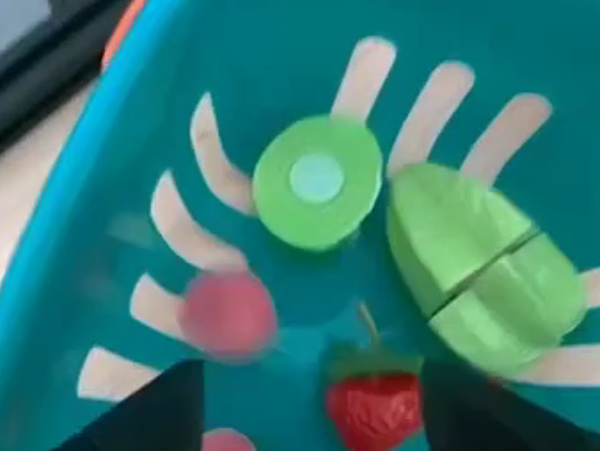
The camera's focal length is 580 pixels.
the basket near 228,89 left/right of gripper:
Left
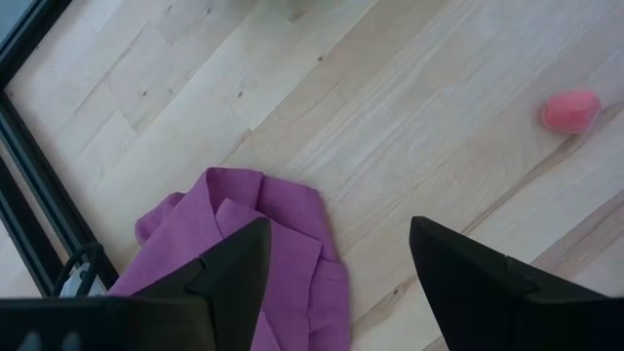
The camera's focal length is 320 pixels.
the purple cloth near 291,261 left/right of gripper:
Left
